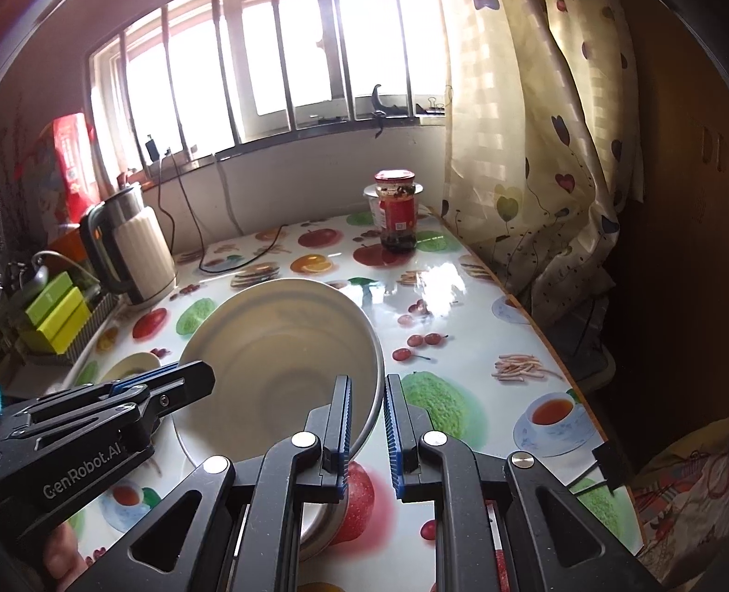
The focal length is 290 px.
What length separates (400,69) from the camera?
21.16 inches

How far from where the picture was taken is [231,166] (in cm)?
59.5

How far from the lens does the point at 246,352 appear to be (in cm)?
15.5

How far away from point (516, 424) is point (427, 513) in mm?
117

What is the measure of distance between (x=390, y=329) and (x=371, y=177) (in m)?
0.455

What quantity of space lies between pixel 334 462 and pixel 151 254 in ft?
1.875

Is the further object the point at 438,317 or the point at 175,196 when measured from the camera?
the point at 175,196

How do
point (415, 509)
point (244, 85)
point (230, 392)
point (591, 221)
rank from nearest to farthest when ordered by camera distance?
1. point (230, 392)
2. point (415, 509)
3. point (591, 221)
4. point (244, 85)

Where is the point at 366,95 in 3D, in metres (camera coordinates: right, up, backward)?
(0.006, 0.516, -0.603)

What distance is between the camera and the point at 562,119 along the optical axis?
0.359 m

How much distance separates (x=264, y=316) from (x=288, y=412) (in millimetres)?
57

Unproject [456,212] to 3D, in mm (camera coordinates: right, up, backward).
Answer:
(206, 189, -600)

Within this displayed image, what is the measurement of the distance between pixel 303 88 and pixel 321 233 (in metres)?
0.412

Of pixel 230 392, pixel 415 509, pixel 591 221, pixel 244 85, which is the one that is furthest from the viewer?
pixel 244 85

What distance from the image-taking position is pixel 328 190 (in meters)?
0.664

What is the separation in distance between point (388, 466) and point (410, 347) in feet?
0.465

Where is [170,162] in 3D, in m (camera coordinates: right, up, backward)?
(-0.497, 0.352, -0.554)

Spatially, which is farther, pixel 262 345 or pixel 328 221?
pixel 328 221

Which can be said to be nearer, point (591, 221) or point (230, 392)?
point (230, 392)

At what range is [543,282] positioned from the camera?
0.505 meters

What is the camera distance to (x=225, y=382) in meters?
0.147

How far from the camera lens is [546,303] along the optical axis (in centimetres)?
51.1

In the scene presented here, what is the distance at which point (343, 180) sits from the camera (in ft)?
2.152
